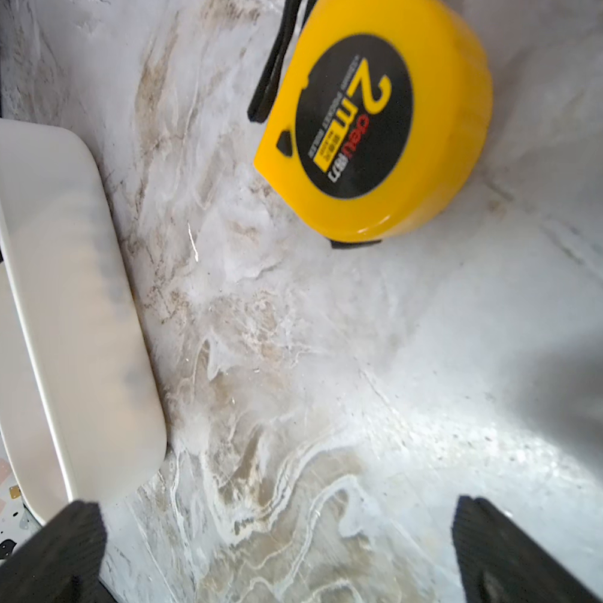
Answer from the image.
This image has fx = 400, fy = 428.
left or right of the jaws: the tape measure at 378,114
right
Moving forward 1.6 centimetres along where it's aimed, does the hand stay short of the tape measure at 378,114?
yes
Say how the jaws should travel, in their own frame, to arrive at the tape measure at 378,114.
right by 2.2 centimetres, then up by 8.0 centimetres, then forward by 3.7 centimetres
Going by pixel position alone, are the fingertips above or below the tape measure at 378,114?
below
